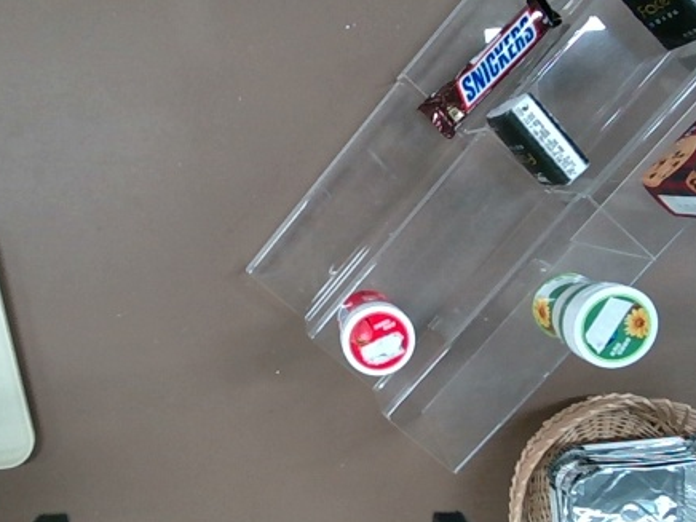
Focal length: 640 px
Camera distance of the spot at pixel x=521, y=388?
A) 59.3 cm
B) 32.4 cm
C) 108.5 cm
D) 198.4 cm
A)
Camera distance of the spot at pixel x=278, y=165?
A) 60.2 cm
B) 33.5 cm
A)
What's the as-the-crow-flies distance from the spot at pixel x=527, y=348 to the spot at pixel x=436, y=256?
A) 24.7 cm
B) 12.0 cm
B)
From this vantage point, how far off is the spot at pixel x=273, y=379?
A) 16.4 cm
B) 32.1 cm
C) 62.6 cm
C)
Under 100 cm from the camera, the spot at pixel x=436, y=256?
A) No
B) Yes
B)
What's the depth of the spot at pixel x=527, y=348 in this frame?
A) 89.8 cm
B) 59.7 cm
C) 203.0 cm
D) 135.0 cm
B)
